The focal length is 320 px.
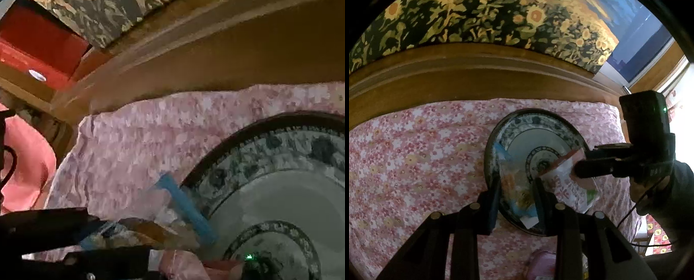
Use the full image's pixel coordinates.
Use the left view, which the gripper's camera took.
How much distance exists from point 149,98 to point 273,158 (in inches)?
6.83

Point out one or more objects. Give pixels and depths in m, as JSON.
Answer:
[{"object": "red box", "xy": [33, 49], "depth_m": 0.564}]

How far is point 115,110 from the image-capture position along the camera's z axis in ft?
1.388

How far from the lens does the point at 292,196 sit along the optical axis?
0.496 feet

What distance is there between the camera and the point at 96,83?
0.361 m

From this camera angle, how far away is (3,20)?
0.528 metres

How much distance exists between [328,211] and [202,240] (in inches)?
3.04

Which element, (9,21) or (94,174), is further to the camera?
(9,21)

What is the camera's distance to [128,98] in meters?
0.349

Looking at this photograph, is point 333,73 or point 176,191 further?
point 176,191

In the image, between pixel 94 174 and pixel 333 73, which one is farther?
pixel 94 174

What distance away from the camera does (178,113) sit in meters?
0.260

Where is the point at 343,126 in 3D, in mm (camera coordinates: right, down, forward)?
(77, -9, 130)

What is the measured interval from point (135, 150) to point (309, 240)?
8.62 inches

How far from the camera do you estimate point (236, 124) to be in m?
0.203

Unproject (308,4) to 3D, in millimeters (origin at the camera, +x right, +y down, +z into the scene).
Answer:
(53, -58, 113)

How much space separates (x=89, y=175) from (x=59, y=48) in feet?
1.003

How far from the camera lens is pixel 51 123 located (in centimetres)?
94.4
